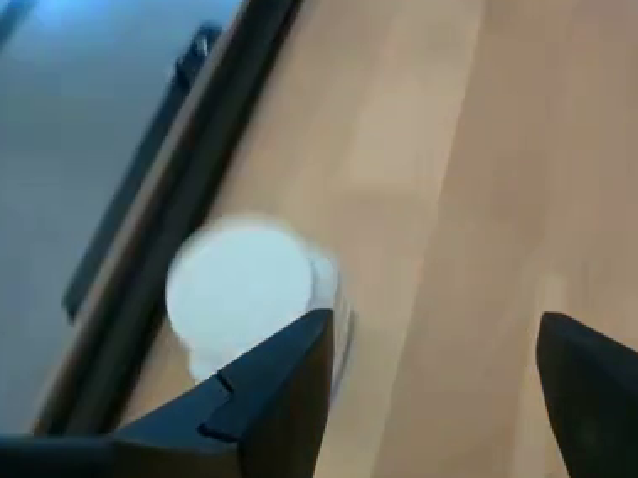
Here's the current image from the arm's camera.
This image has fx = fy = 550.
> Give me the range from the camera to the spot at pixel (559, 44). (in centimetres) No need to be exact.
About 26 cm.
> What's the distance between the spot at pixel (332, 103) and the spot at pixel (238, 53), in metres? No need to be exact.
About 0.05 m.
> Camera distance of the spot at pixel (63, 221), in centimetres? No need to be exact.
About 130 cm.
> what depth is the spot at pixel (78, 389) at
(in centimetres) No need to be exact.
About 21 cm.
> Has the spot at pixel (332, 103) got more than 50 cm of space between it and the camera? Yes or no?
No.
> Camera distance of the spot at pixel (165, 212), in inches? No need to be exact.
About 9 in.
